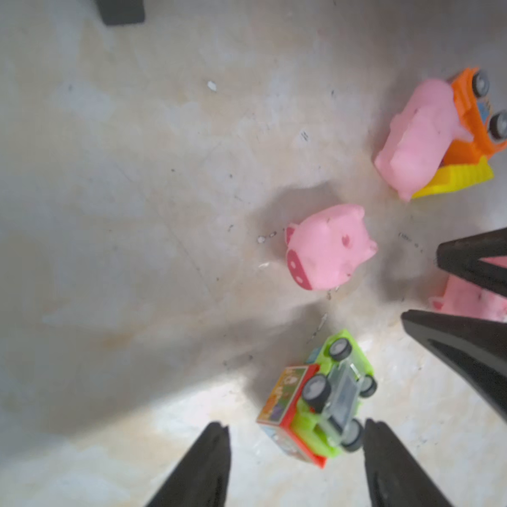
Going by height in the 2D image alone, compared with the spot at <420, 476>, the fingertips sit higher.
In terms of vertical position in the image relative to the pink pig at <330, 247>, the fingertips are further down.
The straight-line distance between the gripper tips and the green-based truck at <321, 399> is 1.8 cm.
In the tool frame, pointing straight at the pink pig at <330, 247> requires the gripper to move up.
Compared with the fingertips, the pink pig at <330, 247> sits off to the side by 1.8 cm to the right.
